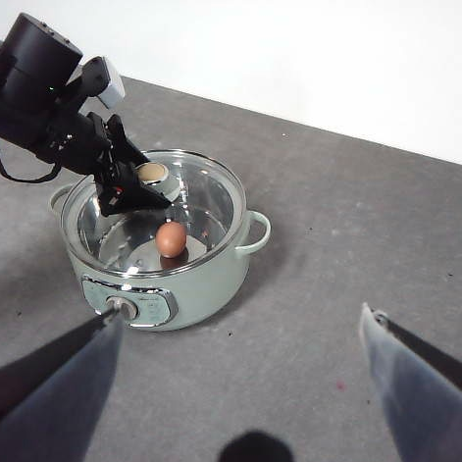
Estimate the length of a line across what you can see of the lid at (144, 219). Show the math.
Actual span ≈ 23.0 cm
Opposite edges: (72, 251), (238, 180)
Span in the image = √((238 − 72)² + (251 − 180)²) = 181 px
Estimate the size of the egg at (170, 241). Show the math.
Actual span ≈ 4.9 cm
Opposite edges: (170, 222), (170, 257)
Span in the image = 257 − 222 = 35 px
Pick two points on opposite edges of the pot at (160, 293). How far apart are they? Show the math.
Actual span ≈ 22.5 cm
Opposite edges: (77, 277), (245, 205)
Span in the image = √((245 − 77)² + (277 − 205)²) = 183 px
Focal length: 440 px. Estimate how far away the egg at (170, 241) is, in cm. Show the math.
Depth = focal length × actual span / span in the image = 440 × 4.9 / 35 = 61.6 cm
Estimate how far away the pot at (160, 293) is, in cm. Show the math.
Depth = focal length × actual span / span in the image = 440 × 22.5 / 183 = 54.1 cm
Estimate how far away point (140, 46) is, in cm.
99.5
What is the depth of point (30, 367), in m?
0.089
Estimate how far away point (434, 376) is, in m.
0.094
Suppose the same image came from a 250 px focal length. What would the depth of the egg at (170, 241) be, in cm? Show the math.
Depth = focal length × actual span / span in the image = 250 × 4.9 / 35 = 35.0 cm
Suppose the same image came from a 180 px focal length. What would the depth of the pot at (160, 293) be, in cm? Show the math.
Depth = focal length × actual span / span in the image = 180 × 22.5 / 183 = 22.1 cm
